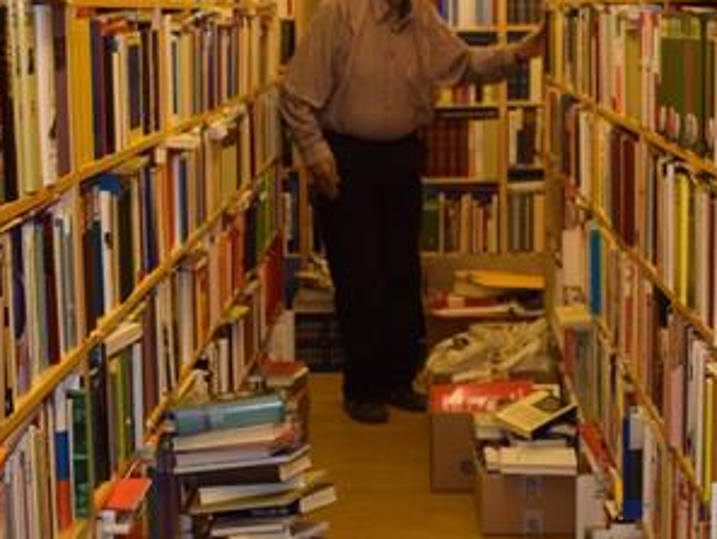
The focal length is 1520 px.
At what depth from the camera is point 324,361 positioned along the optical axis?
21.8 ft

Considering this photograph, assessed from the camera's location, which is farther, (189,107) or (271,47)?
(271,47)

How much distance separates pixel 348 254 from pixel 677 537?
284 cm

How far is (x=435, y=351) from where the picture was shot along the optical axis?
5721 millimetres

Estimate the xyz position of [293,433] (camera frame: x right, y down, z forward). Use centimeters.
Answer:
(-15, 38, 348)

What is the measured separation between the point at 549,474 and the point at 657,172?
4.75 feet

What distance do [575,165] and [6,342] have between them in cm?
341

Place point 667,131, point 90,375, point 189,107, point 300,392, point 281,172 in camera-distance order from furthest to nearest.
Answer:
point 281,172 > point 300,392 > point 189,107 > point 667,131 > point 90,375

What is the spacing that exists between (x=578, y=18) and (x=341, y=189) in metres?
1.16

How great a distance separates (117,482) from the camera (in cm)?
292

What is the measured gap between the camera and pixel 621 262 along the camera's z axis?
156 inches

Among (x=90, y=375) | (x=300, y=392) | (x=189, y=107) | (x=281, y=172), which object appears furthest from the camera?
(x=281, y=172)

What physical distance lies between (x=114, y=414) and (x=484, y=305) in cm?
376

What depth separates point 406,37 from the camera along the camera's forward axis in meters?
5.63

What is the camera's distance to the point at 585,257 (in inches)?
193

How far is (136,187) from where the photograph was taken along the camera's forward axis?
3224 mm

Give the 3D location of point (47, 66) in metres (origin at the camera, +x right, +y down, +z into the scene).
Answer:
(-0.49, -0.32, 2.38)

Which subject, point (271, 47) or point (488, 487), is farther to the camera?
point (271, 47)

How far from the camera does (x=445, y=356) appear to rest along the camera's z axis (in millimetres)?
5597

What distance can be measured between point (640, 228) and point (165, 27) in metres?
1.24

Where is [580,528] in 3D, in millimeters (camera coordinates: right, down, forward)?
(573, 666, 3924)

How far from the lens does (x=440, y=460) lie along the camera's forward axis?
5.05 meters

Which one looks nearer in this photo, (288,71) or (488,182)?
(288,71)
